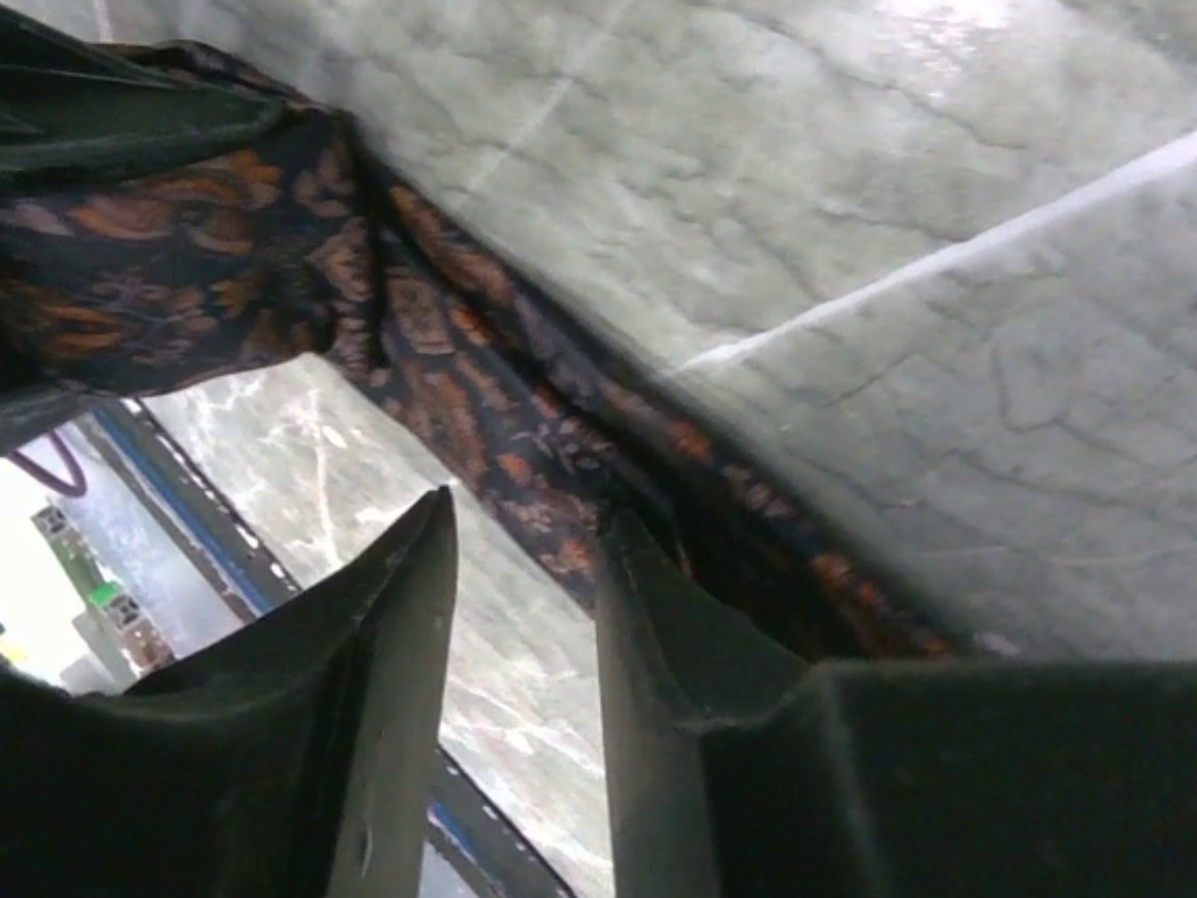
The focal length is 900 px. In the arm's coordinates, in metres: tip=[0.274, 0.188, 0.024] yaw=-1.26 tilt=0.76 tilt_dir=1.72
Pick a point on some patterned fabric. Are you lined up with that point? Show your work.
Patterned fabric: pixel (244, 260)
Spot straight below the gripper: (566, 478)
Offset right in the picture ~ -0.053 m
Offset up in the picture ~ 0.031 m
Picture right, in the arm's axes = (cos(yaw), sin(yaw)) = (cos(-1.26), sin(-1.26)) = (0.306, -0.952)
Picture up, in the arm's axes = (-sin(yaw), cos(yaw)) = (0.952, 0.306)
Move = offset right * picture right + offset up * picture up = -0.053 * (0.306, -0.952) + 0.031 * (0.952, 0.306) = (0.013, 0.060) m
Target = tip + move = (0.274, 0.188) + (0.013, 0.060) = (0.287, 0.248) m
Length of the move = sqrt(0.013**2 + 0.060**2) = 0.061 m
Lined up (within 0.02 m)? 0.061 >= 0.02, so no
